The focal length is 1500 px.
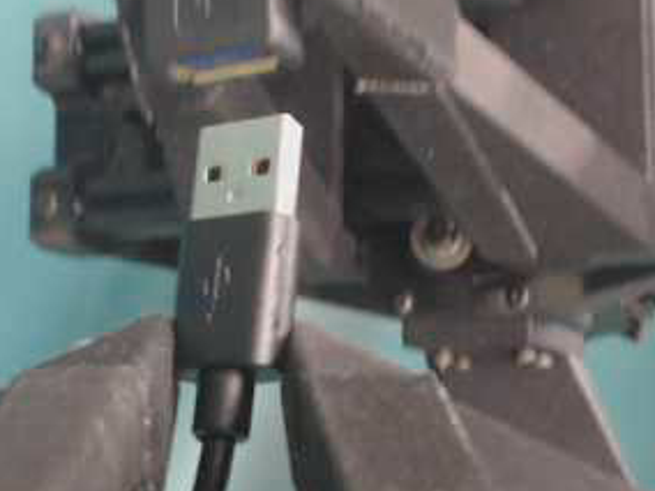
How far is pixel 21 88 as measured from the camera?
1.350 ft

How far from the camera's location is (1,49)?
0.397 m

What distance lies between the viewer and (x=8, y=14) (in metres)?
0.395

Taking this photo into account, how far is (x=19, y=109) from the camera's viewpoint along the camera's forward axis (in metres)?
0.414

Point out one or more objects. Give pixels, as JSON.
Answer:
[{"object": "USB", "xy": [241, 231]}]
